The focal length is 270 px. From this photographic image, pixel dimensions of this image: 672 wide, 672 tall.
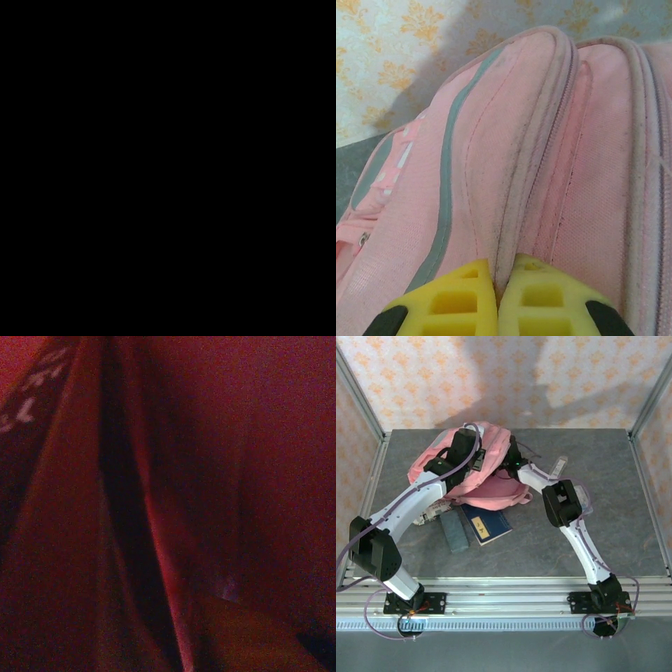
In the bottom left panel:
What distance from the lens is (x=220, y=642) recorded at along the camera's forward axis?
0.062 metres

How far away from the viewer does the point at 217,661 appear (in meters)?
0.056

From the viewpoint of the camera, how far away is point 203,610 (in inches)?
3.02

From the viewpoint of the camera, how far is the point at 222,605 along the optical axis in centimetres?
7.9

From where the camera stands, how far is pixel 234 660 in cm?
5.7

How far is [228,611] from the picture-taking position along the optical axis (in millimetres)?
76

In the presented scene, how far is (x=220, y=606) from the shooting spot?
0.078m

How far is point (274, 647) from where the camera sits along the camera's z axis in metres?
0.061
